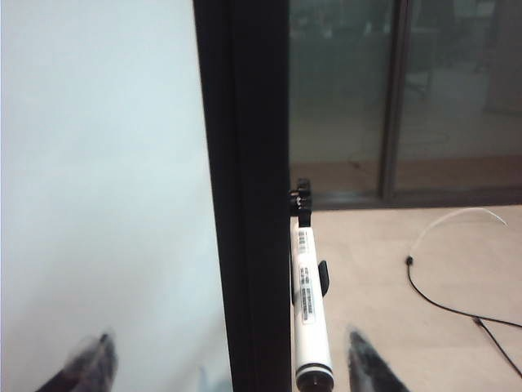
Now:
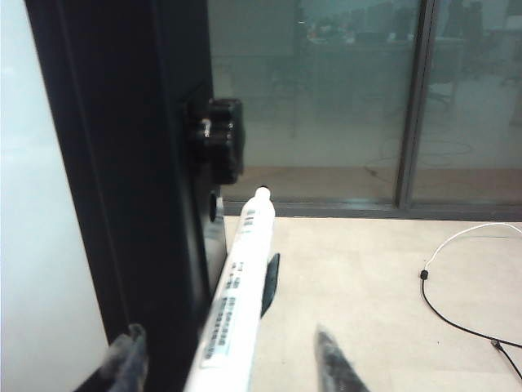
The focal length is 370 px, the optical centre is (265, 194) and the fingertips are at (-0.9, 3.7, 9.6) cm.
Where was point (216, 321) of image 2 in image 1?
[303, 301]
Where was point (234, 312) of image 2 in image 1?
[311, 296]
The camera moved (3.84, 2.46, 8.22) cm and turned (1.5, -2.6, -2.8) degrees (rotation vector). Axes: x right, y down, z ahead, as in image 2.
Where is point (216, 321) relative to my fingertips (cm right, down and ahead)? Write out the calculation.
Same point in image 1: (303, 301)
Lens distortion: small
Without the rotation = (303, 301) rotated by (-1.5, 2.6, 2.8) degrees = (315, 314)
Shift in x = 315 − 216 = 99 px
Pixels from centre = 315 − 265 = 50 px
Depth = (focal length × move right − pixels from centre × move ahead) ÷ shift = (370 × 3.84 − 50 × 8.22) ÷ 99 = (1420.8 − 411) ÷ 99 = 1009.8 ÷ 99 = 10.2 cm
Right of the camera = (x − centre x) × depth ÷ focal length = (216 − 265) × 10.2 ÷ 370 = -1.4 cm
Down from the camera = (y − centre y) × depth ÷ focal length = (321 − 194) × 10.2 ÷ 370 = 3.5 cm
Offset = (right, down, depth) − fingertips = (-1.4, 3.5, 10.2) − (-0.9, 3.7, 9.6) = (-0.5, -0.2, 0.6) cm
Between the fingers? maybe
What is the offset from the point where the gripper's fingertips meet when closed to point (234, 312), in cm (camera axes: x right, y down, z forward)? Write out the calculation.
Same point in image 1: (311, 296)
Lens distortion: small
Without the rotation = (311, 296) rotated by (-1.5, 2.6, 2.8) degrees = (323, 310)
Shift in x = 323 − 234 = 89 px
Pixels from centre = 323 − 265 = 58 px
Depth = (focal length × move right − pixels from centre × move ahead) ÷ shift = (370 × 3.84 − 58 × 8.22) ÷ 89 = (1420.8 − 476.76) ÷ 89 = 944.04 ÷ 89 = 10.6 cm
Right of the camera = (x − centre x) × depth ÷ focal length = (234 − 265) × 10.6 ÷ 370 = -0.9 cm
Down from the camera = (y − centre y) × depth ÷ focal length = (312 − 194) × 10.6 ÷ 370 = 3.4 cm
Offset = (right, down, depth) − fingertips = (-0.9, 3.4, 10.6) − (-0.9, 3.7, 9.6) = (0.0, -0.3, 1.0) cm
Between the fingers? maybe
